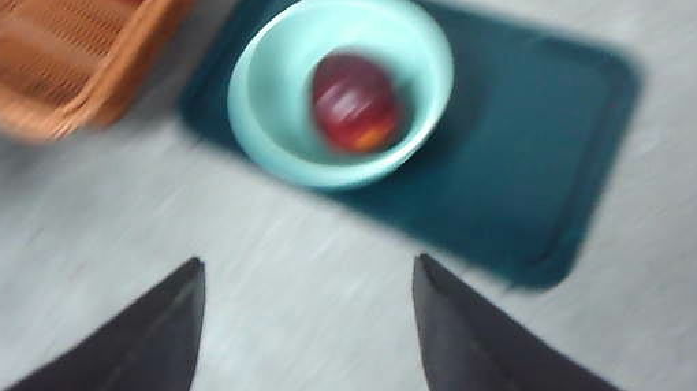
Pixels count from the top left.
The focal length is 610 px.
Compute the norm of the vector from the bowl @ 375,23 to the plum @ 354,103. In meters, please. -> Roughly 0.063 metres in a straight line.
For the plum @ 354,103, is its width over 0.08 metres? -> No
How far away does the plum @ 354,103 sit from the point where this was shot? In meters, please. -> About 0.339 metres from the camera.
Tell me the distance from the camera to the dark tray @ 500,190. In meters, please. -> I'd estimate 0.358 metres.
